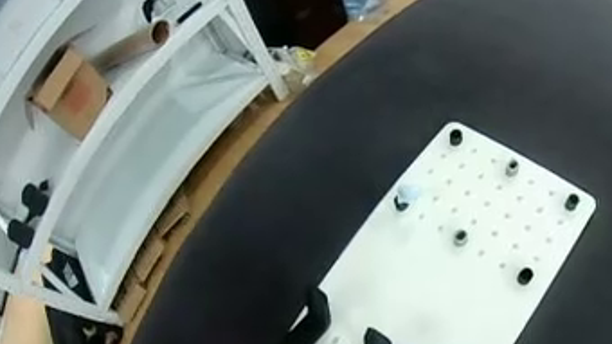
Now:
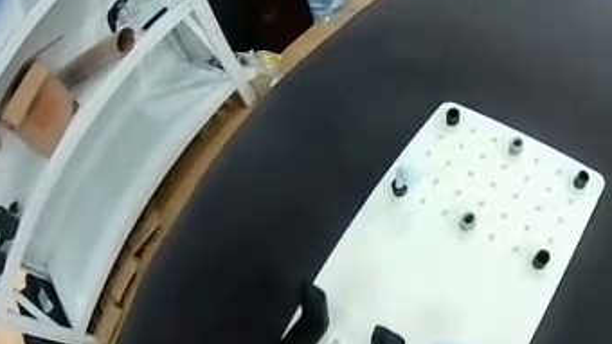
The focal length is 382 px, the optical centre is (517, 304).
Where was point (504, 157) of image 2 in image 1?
[501, 178]
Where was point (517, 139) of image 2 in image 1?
[513, 161]
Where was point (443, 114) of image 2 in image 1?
[447, 134]
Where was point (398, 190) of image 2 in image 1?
[400, 205]
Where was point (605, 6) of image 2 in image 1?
out of view
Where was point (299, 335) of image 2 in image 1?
[304, 331]
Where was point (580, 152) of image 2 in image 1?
[577, 174]
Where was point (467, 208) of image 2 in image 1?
[460, 225]
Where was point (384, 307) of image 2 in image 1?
[380, 311]
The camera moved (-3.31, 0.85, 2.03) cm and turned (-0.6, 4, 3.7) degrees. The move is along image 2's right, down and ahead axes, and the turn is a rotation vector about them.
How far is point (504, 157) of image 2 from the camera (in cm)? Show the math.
In image 1: (501, 178)
Lens distortion: too large to triangulate
Estimated depth ≈ 29.7 cm
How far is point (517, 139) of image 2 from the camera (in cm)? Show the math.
In image 1: (513, 161)
Lens distortion: too large to triangulate
Estimated depth ≈ 29.1 cm
